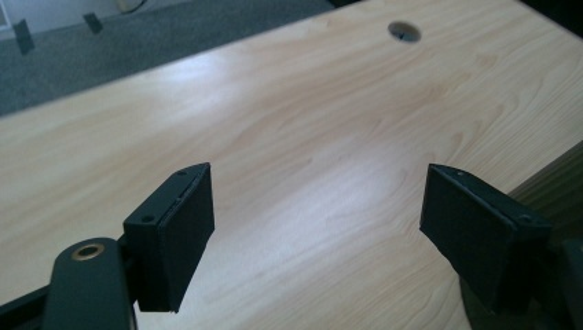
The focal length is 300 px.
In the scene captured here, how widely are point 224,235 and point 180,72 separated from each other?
200 mm

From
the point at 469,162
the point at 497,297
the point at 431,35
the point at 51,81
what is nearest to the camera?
the point at 497,297

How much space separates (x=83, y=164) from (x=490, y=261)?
305 mm

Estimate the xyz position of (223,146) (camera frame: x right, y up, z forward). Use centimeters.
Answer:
(-6.6, 1.8, 28.9)

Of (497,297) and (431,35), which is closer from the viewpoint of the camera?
(497,297)

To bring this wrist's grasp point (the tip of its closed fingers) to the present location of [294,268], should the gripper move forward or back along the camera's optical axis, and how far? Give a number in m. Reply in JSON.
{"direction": "forward", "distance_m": 0.123}

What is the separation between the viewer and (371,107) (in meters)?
0.337

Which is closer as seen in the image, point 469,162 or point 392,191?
point 392,191

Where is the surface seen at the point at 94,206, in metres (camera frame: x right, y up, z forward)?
(-0.164, -0.035, 0.246)

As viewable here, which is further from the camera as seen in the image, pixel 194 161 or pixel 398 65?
pixel 398 65

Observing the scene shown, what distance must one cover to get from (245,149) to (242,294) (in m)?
0.132

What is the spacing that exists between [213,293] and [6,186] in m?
0.198

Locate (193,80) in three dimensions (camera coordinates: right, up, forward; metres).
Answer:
(-0.109, 0.094, 0.331)

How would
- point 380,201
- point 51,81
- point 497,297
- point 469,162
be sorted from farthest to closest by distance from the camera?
point 51,81
point 469,162
point 380,201
point 497,297

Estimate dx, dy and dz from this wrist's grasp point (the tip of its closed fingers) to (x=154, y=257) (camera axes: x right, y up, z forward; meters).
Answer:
(-0.039, -0.013, -0.049)

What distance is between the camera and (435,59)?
397mm

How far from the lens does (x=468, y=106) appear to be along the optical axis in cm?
35.5

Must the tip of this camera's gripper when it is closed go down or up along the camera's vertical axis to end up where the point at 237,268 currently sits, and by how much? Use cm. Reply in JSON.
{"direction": "down", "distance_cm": 7.3}

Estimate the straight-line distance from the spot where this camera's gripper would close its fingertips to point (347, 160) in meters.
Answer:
0.189

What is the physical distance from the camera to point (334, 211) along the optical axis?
0.266 m

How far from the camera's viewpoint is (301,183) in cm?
27.7

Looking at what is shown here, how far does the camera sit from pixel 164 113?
0.994 feet

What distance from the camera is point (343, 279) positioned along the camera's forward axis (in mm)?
236

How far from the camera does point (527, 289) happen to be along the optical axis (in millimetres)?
65

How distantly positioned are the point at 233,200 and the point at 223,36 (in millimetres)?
1233

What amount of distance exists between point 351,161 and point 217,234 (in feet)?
0.470

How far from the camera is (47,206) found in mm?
242
